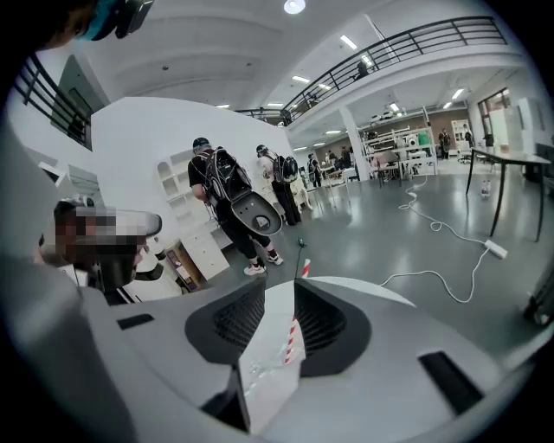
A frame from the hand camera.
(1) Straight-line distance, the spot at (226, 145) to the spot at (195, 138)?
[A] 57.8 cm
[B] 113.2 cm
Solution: A
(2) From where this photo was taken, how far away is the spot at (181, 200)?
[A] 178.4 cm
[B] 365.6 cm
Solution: A
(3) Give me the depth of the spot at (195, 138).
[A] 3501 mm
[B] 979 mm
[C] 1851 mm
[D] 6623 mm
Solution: C
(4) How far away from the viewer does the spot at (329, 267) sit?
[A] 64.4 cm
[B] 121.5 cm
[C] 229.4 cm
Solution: B
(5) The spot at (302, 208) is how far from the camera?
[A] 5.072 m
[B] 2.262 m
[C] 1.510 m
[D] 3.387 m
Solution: D
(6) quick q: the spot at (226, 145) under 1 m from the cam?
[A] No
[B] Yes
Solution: A
